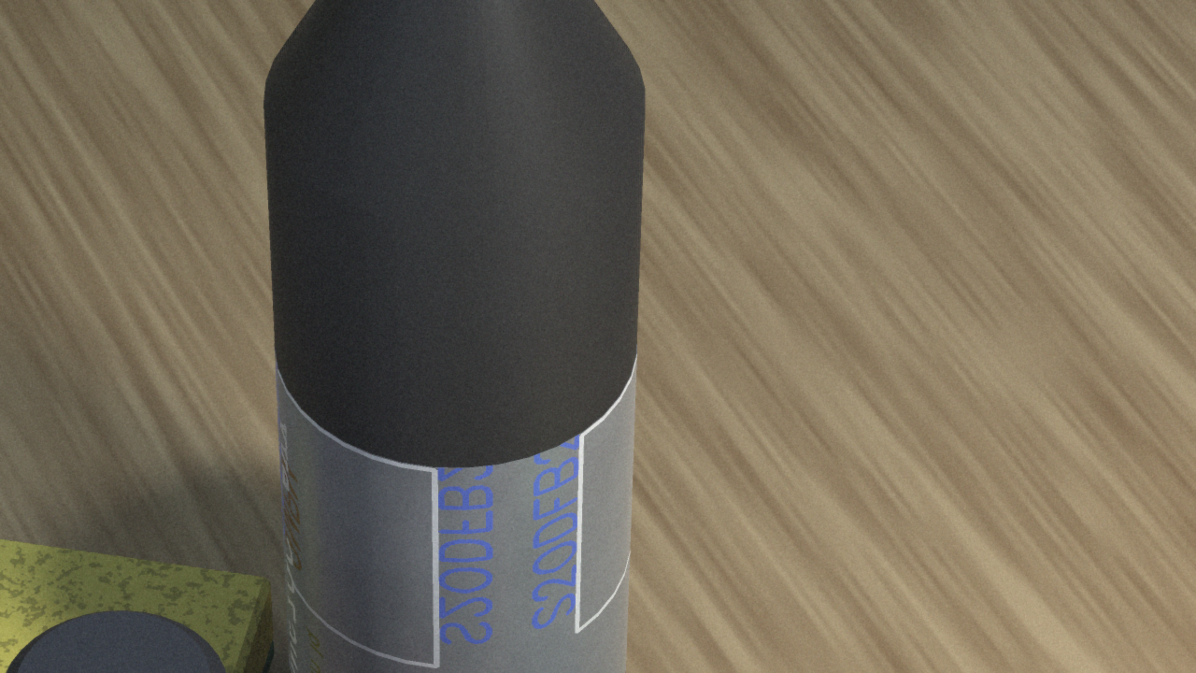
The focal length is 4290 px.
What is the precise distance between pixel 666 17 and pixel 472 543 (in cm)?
38.1

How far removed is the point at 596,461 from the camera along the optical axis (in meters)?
1.032

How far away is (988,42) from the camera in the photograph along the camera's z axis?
1.367 m

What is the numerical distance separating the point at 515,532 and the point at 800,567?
189 mm

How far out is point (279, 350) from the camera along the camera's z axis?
1026 mm

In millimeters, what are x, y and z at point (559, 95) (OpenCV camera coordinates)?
(-9, -54, 957)

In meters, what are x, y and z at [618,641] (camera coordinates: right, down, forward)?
(0.005, 0.078, 1.095)

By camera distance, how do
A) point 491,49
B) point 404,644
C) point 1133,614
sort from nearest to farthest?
point 491,49, point 404,644, point 1133,614

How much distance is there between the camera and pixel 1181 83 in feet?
4.444

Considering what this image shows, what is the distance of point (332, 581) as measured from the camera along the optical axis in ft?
3.459

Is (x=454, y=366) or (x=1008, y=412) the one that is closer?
(x=454, y=366)

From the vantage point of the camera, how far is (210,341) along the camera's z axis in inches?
49.68

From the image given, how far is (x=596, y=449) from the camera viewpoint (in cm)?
102.9

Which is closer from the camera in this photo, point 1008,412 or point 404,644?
point 404,644

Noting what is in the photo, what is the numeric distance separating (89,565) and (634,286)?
0.215 meters

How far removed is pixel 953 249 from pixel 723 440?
109 millimetres

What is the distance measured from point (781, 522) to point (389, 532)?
0.211 m

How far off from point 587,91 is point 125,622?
0.167 m

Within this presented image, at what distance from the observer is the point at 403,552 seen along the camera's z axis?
40.64 inches

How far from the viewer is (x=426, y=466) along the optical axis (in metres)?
1.010

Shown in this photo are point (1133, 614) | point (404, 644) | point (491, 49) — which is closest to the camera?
point (491, 49)

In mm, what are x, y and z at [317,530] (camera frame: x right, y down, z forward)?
(-69, 47, 1047)
